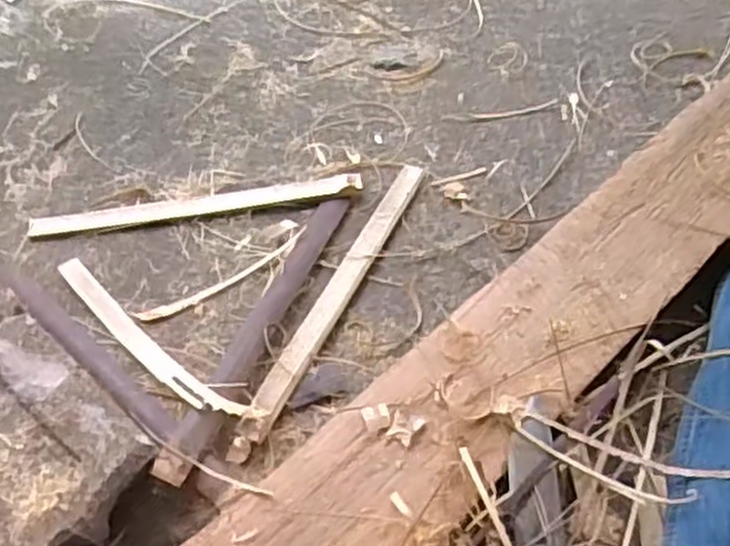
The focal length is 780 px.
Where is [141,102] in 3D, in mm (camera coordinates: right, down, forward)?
(-255, -195, 892)

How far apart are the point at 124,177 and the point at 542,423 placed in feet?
1.665

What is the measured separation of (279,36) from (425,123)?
0.720 feet

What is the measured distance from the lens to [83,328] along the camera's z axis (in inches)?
29.12

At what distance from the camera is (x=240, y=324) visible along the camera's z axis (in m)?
0.743

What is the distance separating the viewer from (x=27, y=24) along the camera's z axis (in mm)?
959

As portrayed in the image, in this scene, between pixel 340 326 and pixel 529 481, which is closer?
pixel 529 481

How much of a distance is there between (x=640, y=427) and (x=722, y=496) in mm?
119

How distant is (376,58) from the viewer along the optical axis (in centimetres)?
92.9

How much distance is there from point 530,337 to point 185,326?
321 millimetres

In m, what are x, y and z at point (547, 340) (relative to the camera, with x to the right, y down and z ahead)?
(0.159, 0.059, 0.677)

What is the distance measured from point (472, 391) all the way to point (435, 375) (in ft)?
0.124

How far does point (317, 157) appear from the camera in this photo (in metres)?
0.852

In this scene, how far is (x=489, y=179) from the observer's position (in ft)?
2.731

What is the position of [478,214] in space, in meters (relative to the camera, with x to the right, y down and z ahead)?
(0.119, -0.062, 0.813)

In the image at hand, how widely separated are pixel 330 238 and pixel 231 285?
0.110 meters

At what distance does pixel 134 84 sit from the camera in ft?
2.974

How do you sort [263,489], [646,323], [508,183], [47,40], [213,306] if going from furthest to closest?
1. [47,40]
2. [508,183]
3. [213,306]
4. [646,323]
5. [263,489]

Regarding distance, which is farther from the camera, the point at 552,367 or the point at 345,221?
the point at 345,221

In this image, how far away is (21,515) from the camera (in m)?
0.557

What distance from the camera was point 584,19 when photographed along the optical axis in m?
0.963

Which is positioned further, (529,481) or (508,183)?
(508,183)

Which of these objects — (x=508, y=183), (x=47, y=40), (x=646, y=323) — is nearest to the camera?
(x=646, y=323)
